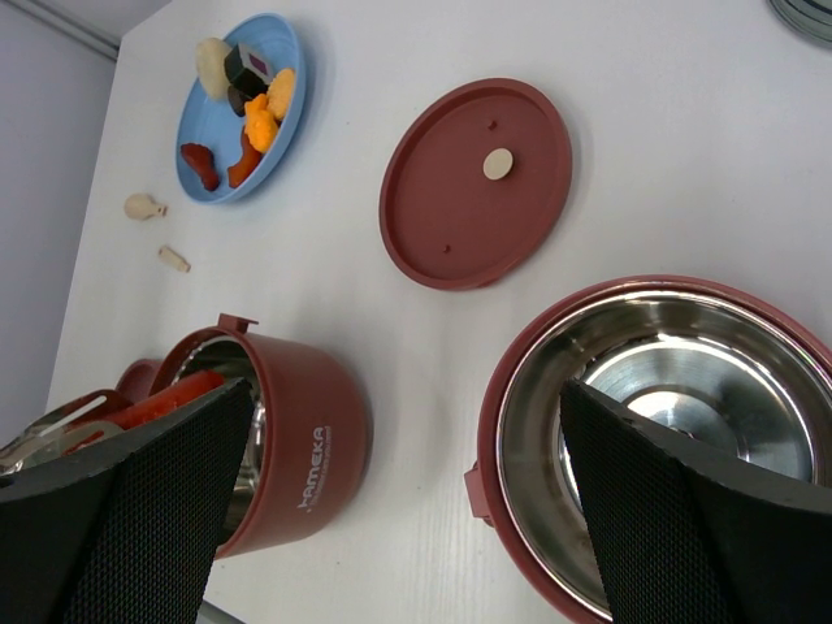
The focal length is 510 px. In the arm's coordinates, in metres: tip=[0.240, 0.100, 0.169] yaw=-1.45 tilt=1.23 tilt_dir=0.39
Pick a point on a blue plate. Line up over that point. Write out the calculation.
Blue plate: pixel (293, 46)
Spot straight below the gripper: (583, 417)
Gap right in the picture ≈ -0.238 m
Gap up in the picture ≈ 0.354 m
Picture right, in the arm's axes = (cos(yaw), sin(yaw)) = (cos(-1.45), sin(-1.45)) = (0.121, -0.993)
Picture up, in the arm's axes = (-sin(yaw), cos(yaw)) = (0.993, 0.121)
Move = gap right · picture right + gap up · picture up = -0.238 · (0.121, -0.993) + 0.354 · (0.993, 0.121) = (0.323, 0.279) m
New position = tip + move = (0.240, 0.100) + (0.323, 0.279) = (0.563, 0.379) m
Distance to move = √(0.323² + 0.279²) = 0.427 m
Lined up before moving (within 0.02 m)? 0.427 ≥ 0.02, so no
